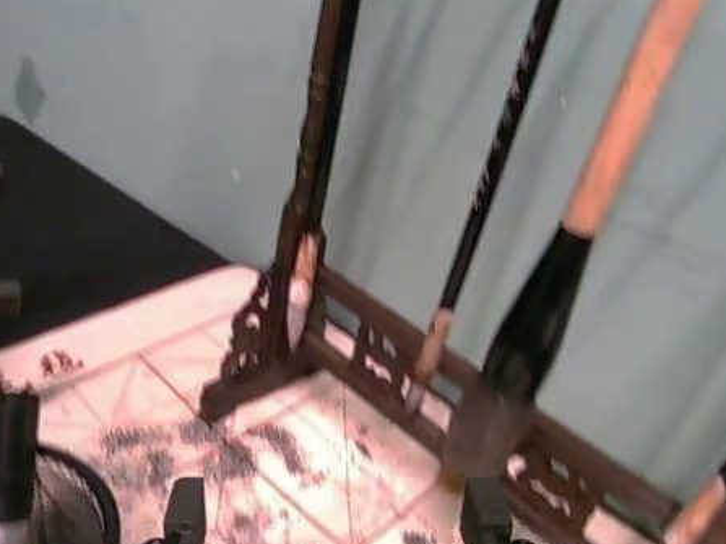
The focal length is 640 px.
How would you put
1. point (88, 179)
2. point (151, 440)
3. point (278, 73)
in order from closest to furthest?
1. point (151, 440)
2. point (278, 73)
3. point (88, 179)

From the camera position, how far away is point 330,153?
30.9 cm

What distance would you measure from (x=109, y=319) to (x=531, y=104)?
30.5 centimetres

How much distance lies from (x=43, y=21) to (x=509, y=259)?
0.518 metres

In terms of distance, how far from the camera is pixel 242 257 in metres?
0.535

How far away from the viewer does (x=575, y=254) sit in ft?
0.751

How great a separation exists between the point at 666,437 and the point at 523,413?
151mm

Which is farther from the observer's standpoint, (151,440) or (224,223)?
(224,223)

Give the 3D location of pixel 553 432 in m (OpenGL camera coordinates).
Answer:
(0.079, -0.068, -0.274)

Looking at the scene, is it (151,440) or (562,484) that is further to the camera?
(151,440)

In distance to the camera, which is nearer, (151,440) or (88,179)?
(151,440)

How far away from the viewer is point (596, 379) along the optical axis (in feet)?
1.242

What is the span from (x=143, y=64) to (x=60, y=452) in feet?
1.333

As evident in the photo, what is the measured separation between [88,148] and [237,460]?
41.3cm

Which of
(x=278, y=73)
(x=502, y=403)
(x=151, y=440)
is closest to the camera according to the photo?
(x=502, y=403)

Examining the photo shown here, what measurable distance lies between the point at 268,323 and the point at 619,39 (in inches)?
9.15

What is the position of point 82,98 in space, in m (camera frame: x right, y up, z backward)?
(-0.276, 0.171, -0.609)

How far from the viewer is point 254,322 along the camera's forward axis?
372mm

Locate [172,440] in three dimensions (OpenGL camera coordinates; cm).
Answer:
(-11.0, -9.7, -35.7)

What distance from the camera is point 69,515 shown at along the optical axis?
0.762 feet

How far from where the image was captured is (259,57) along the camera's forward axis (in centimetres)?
46.2

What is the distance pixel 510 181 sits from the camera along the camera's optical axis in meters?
0.375

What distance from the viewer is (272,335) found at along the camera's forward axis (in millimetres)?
377
